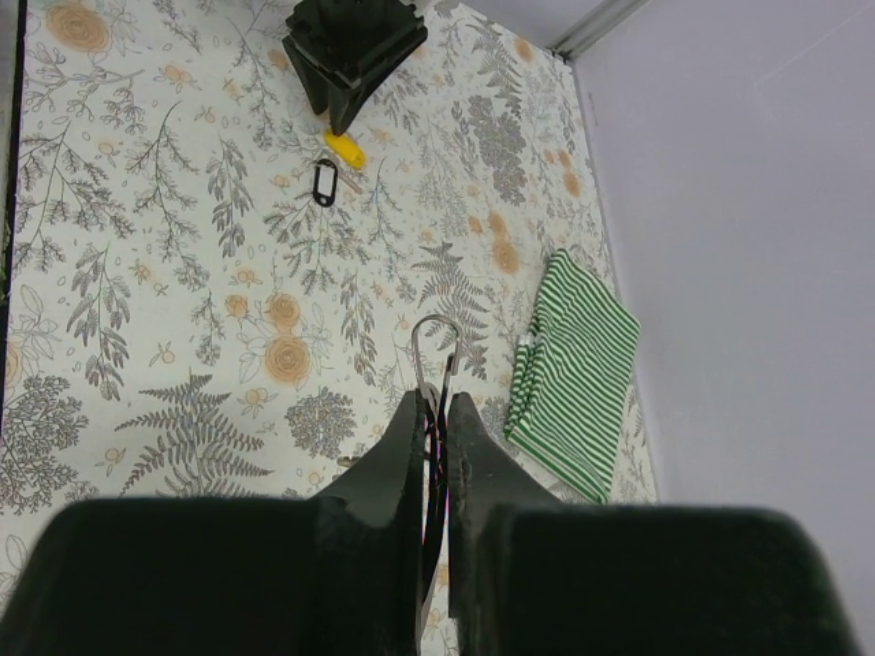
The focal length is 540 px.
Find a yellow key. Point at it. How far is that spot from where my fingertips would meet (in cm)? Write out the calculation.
Where the fingertips would meet: pixel (439, 401), depth ≈ 14.9 cm
Yellow key: pixel (345, 146), depth ≈ 52.3 cm
Ahead = object depth - fingertip depth = 52.3 - 14.9 = 37.4 cm
Right of the fingertips ≈ -9.4 cm
Down from the fingertips ≈ -20.2 cm
Straight-line distance = sqrt(ahead^2 + right^2 + down^2) = sqrt(37.4^2 + (-9.4)^2 + (-20.2)^2) = 43.5 cm
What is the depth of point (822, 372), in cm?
61.6
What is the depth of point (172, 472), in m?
0.363
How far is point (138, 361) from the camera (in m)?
0.366
